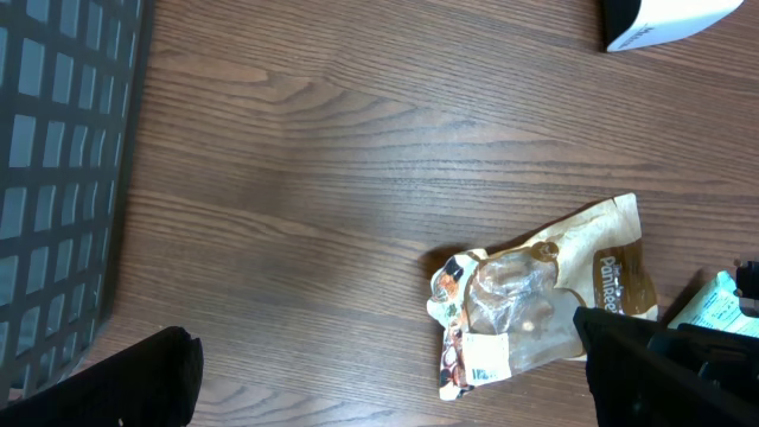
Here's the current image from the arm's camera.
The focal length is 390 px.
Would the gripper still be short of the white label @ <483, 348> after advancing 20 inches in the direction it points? Nope
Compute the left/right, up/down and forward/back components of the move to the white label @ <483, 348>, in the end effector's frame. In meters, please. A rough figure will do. 0.09 meters to the right, 0.18 meters down, 0.18 meters forward
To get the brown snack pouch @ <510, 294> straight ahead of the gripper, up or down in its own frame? Down
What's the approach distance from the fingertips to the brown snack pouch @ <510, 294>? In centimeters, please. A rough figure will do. 20 centimeters
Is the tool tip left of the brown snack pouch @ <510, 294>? Yep
